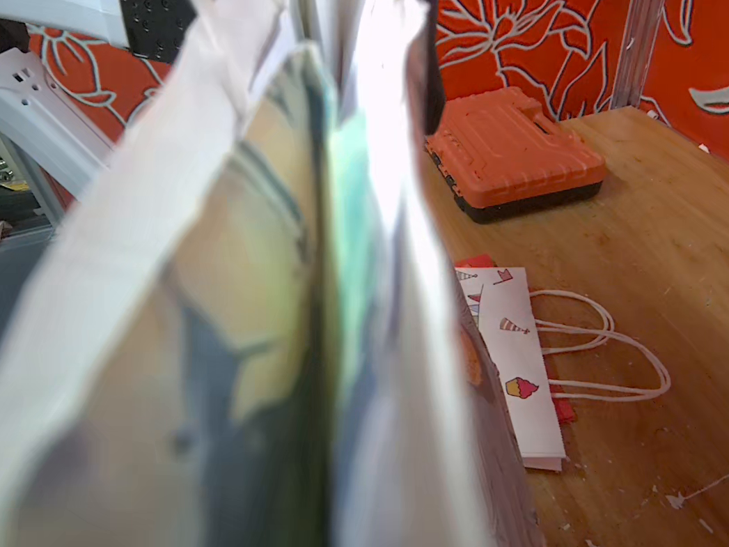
Question: What's the camera's distance to the spot at x=600, y=486 in mm?
Answer: 404 mm

Question: Estimate how far from the lens the spot at x=500, y=60 is. Answer in mm.
Answer: 790 mm

Question: Looking at this photo, is the spot at x=539, y=522 farther from the camera than the spot at x=484, y=109? Write 1 for yes and 0 for no.
Answer: 0

Question: Looking at this photo, what's the depth of the spot at x=539, y=191 in mm?
Answer: 640 mm

Question: From this vantage point, how far off is the spot at x=638, y=405 in mm?
Answer: 449 mm

Question: need distance the spot at x=500, y=60 to the spot at x=633, y=361
Answer in mm.
Answer: 522 mm

Question: What's the spatial distance between the spot at x=484, y=109 and the spot at x=600, y=486 in mm?
Answer: 560 mm

Question: What's the distance to the spot at x=633, y=361 from the camera position in mm?
Answer: 482 mm

